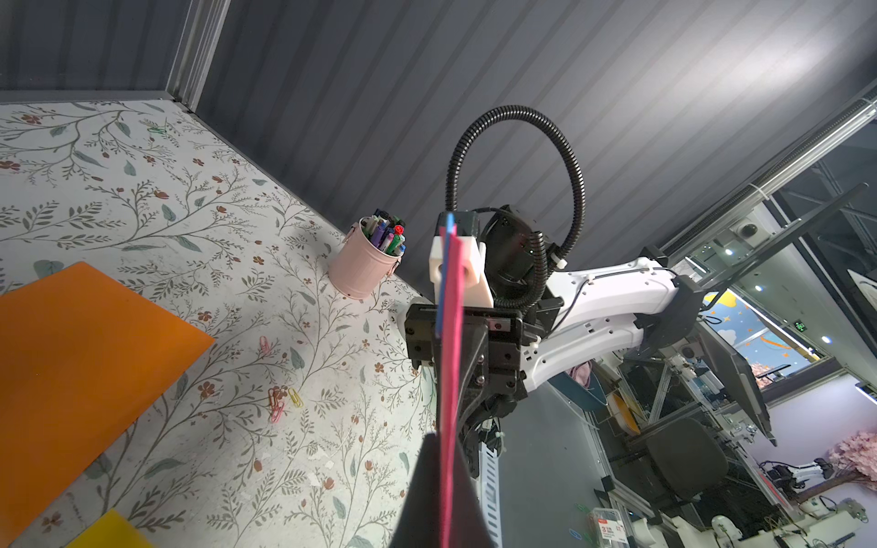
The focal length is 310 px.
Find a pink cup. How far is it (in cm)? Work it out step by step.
Position in the image: (357, 269)
Edges: (342, 243), (377, 283)
Apparent span = sqrt((377 - 342)^2 + (283 - 243)^2) = 53 px
True span: about 9.0 cm
Distance = focal length * true span / apparent span = 310 * 9.0 / 53 = 52.6 cm
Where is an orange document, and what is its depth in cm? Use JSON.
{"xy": [96, 349], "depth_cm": 29.0}
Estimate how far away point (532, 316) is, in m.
0.362
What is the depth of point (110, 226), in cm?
37.0
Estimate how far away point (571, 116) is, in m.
0.612
